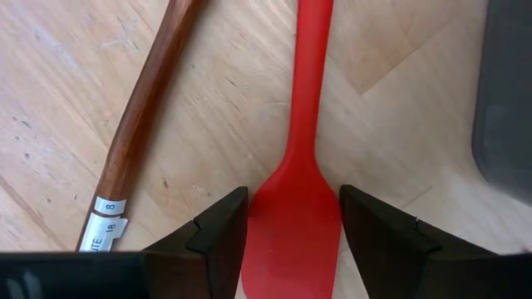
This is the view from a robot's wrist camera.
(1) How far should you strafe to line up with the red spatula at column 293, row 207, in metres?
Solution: Left by 0.001 m.
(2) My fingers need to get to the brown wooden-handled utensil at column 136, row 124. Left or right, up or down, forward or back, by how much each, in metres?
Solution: Left by 0.056 m; up by 0.032 m; back by 0.005 m.
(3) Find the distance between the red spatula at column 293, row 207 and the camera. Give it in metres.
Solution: Around 0.101 m.
